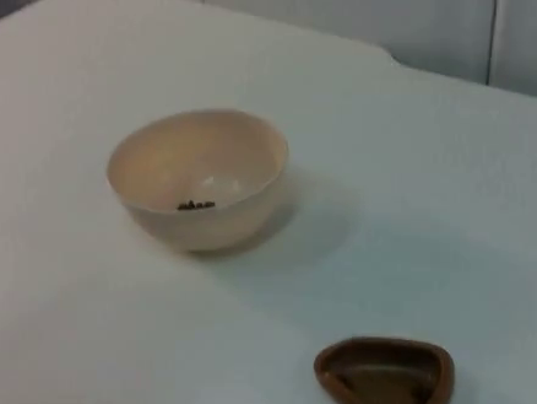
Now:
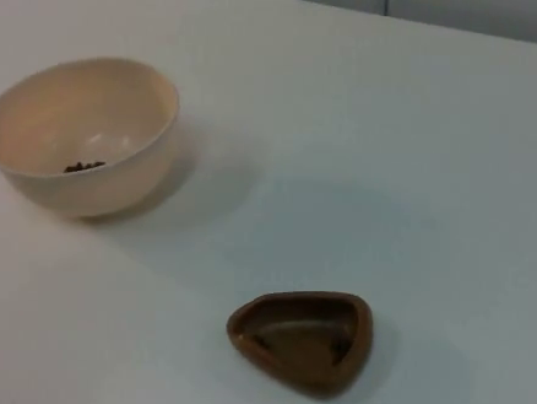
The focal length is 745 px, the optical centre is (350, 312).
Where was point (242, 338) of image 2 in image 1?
[328, 375]
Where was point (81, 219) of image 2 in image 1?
[190, 252]
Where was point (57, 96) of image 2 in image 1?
[179, 140]
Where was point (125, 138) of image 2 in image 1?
[235, 182]
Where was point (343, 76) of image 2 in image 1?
[443, 139]
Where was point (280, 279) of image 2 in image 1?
[367, 324]
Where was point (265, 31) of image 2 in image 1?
[372, 93]
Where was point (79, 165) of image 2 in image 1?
[190, 203]
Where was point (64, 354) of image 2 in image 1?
[162, 375]
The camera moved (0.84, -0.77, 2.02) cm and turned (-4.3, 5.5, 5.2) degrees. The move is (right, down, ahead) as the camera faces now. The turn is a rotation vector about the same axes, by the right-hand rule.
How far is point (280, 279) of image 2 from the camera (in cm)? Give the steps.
In image 1: (367, 324)
Lens distortion: small
With the camera's turn undone = (367, 324) rotated by (4.3, -5.5, -5.2) degrees = (294, 270)
Parallax in x = 294 - 280 = 14 px
Pixels from centre = 294 - 350 = -56 px
Depth = (focal length × move right - pixels from centre × move ahead) / parallax = (745 × 0.84 - (-56) × 2.02) / 14 = (625.8 - (-113.12)) / 14 = 738.92 / 14 = 52.8 cm
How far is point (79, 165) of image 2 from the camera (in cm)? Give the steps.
In image 1: (190, 203)
Lens distortion: small
With the camera's turn undone = (190, 203) rotated by (4.3, -5.5, -5.2) degrees = (98, 160)
Parallax in x = 98 - 79 = 19 px
Pixels from centre = 98 - 350 = -252 px
Depth = (focal length × move right - pixels from centre × move ahead) / parallax = (745 × 0.84 - (-252) × 2.02) / 19 = (625.8 - (-509.04)) / 19 = 1134.84 / 19 = 59.7 cm
